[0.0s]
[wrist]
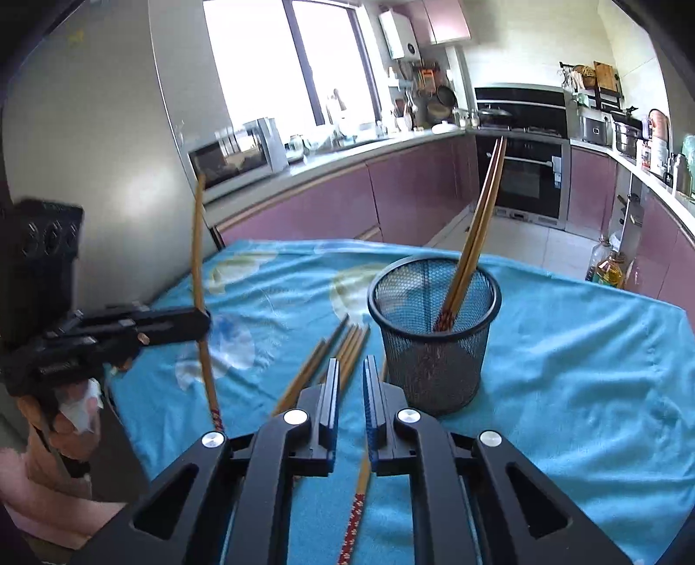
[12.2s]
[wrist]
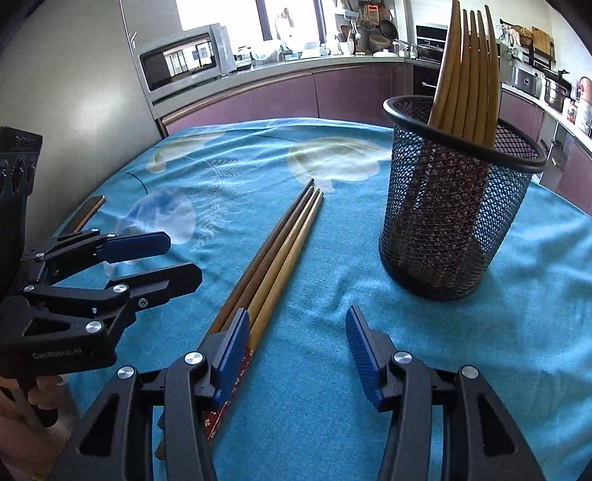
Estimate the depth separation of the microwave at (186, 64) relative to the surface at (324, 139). about 34.5 centimeters
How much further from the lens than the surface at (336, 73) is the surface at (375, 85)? about 35.3 centimeters
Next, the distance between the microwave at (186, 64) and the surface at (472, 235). about 99.2 centimeters
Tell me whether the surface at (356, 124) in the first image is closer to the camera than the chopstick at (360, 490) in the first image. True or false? false
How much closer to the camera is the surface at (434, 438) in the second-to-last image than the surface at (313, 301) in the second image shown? 7.0 centimeters
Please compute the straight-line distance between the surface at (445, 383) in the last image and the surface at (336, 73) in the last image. about 135.9 centimeters
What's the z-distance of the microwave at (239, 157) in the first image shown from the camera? about 83.0 centimeters
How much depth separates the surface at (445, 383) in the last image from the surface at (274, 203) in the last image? about 15.4 centimeters
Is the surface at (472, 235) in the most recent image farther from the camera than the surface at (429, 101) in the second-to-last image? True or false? false
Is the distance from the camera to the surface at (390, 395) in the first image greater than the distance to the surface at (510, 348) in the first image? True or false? false
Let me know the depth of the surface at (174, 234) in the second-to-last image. about 52.7 centimeters
